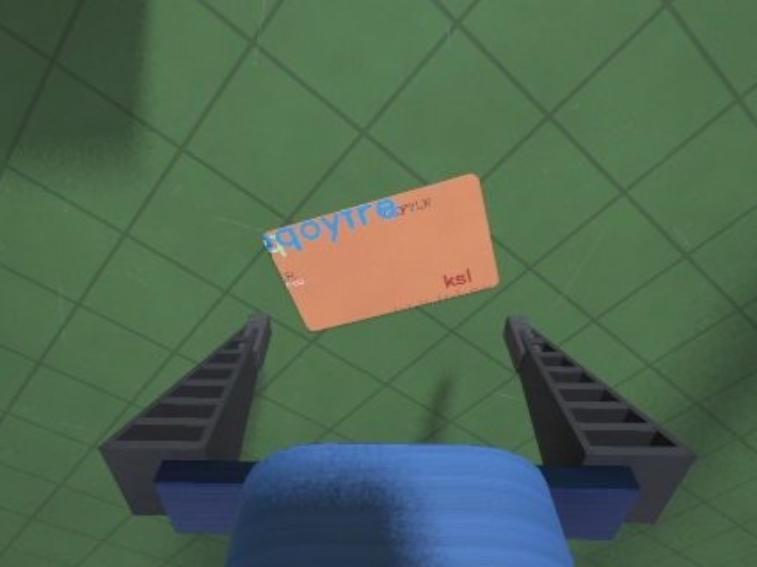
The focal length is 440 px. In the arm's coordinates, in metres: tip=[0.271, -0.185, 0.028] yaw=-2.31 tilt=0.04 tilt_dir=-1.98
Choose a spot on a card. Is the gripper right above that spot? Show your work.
Card: pixel (386, 255)
Going straight down, the gripper lands at: (382, 275)
Offset right in the picture ≈ 0.002 m
Offset up in the picture ≈ 0.010 m
Picture right, in the arm's axes = (cos(yaw), sin(yaw)) = (cos(-2.31), sin(-2.31)) = (-0.674, -0.739)
Picture up, in the arm's axes = (-sin(yaw), cos(yaw)) = (0.739, -0.674)
Move = offset right × picture right + offset up × picture up = 0.002 × (-0.674, -0.739) + 0.010 × (0.739, -0.674) = (0.006, -0.008) m
New position = tip + move = (0.271, -0.185) + (0.006, -0.008) = (0.277, -0.193) m
Length of the move = √(0.006² + (-0.008)²) = 0.010 m
Lined up (within 0.02 m)? 0.010 < 0.02, so yes
